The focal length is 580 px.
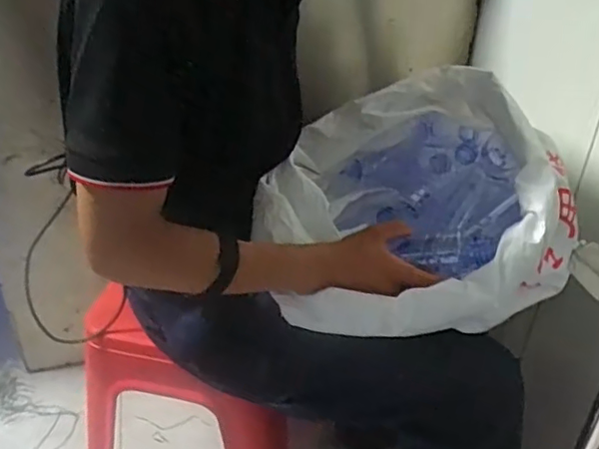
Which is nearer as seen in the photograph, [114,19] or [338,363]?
[114,19]

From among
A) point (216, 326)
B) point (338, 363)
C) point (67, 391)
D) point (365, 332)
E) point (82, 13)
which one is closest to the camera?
point (82, 13)

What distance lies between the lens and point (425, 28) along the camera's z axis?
121.7 centimetres

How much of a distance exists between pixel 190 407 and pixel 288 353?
0.50 metres

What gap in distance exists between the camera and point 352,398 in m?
0.92

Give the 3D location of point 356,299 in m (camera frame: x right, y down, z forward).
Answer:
(0.067, 0.087, 0.675)

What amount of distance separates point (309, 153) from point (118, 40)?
41.2 cm

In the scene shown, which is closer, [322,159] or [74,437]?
[322,159]

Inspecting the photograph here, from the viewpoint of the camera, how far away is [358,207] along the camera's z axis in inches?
35.36

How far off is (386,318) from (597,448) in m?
0.24

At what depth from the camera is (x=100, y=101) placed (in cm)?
56.1

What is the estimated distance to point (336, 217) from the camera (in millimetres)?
888

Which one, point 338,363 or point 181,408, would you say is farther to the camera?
point 181,408

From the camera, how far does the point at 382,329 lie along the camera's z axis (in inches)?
26.17

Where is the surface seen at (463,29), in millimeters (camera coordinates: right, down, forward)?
(348, -414, 1235)

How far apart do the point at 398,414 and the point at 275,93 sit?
0.53 meters

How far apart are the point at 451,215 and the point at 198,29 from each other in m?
0.46

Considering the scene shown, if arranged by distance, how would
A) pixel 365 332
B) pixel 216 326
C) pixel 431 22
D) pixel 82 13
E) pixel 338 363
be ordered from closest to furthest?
1. pixel 82 13
2. pixel 365 332
3. pixel 216 326
4. pixel 338 363
5. pixel 431 22

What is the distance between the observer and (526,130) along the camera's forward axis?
71.2 centimetres

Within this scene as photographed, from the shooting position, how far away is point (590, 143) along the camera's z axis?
939mm

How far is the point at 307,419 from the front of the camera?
0.92 metres

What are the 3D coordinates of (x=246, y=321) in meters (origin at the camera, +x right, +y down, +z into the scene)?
(-0.076, 0.138, 0.824)

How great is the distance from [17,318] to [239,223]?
0.81 metres
